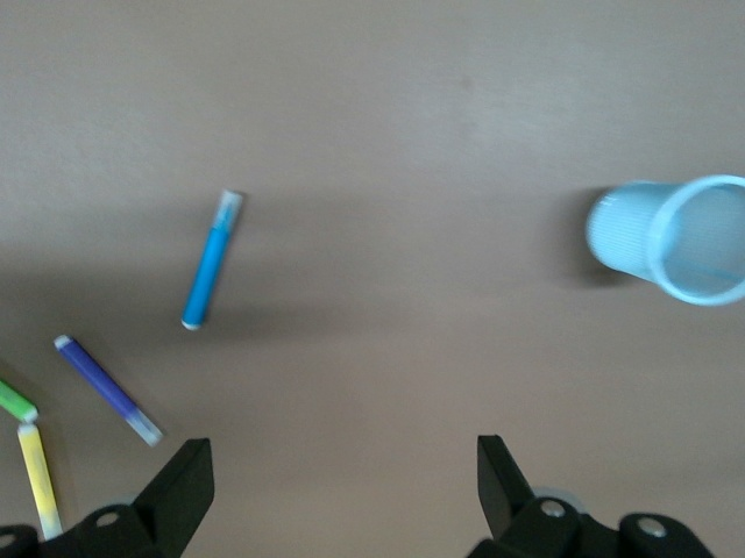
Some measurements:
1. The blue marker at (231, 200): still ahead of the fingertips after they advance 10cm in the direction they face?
yes
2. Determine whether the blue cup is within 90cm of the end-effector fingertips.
yes
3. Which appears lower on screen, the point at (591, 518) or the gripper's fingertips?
the point at (591, 518)
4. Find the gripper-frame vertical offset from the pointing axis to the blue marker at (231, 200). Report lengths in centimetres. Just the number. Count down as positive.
-10.3
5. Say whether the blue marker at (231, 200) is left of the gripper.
yes
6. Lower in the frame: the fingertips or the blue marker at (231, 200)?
the fingertips
